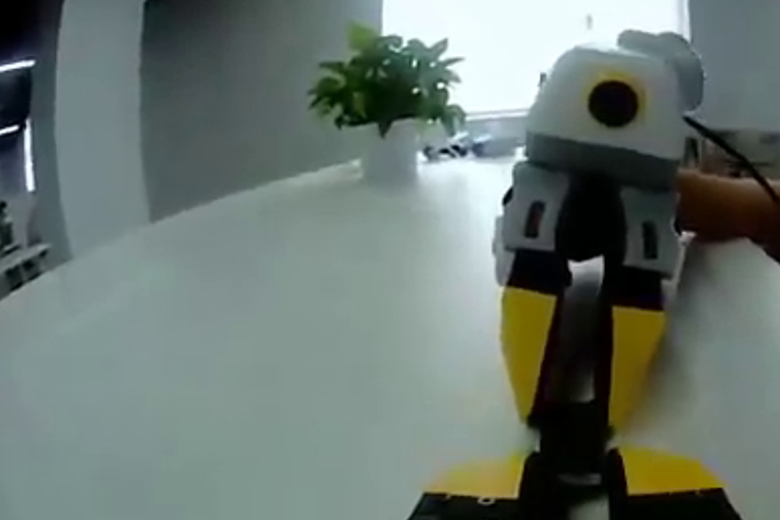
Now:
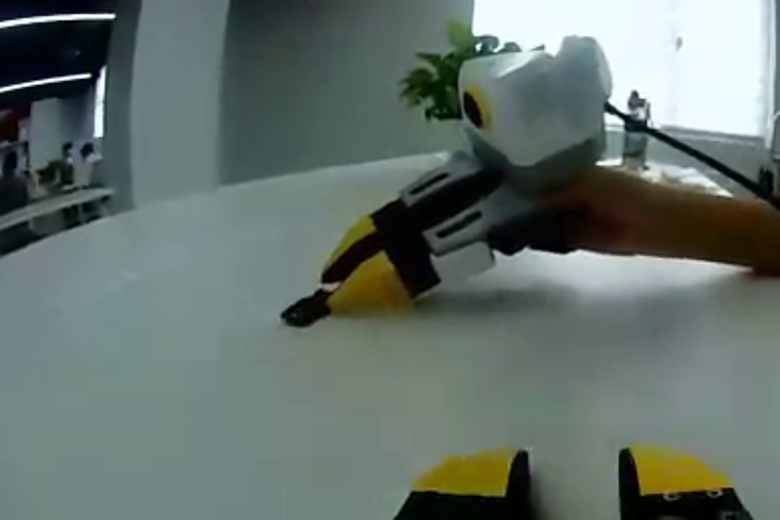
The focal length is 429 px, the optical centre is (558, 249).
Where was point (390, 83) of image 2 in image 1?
[301, 96]
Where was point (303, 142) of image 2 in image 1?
[226, 166]
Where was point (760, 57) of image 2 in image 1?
[674, 26]
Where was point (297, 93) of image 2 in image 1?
[216, 118]
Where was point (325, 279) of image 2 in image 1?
moved
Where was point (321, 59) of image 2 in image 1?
[236, 79]
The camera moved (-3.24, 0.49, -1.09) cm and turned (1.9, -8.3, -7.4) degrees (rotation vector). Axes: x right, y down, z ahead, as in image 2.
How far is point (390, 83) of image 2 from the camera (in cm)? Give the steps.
In image 1: (301, 96)
Lens distortion: too large to triangulate
Depth ≈ 262.8 cm
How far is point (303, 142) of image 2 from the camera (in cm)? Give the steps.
In image 1: (226, 166)
Lens distortion: too large to triangulate
Depth ≈ 279.5 cm
